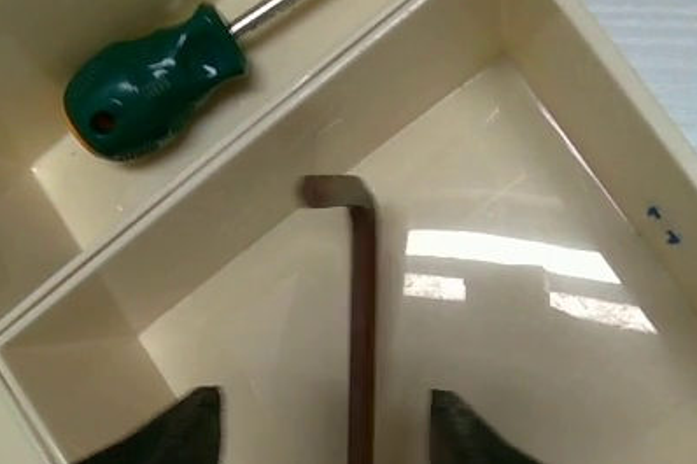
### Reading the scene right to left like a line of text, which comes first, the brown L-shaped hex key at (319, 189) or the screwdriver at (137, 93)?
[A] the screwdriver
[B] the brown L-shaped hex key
B

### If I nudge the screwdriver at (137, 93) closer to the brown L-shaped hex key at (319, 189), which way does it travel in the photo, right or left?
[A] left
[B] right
B

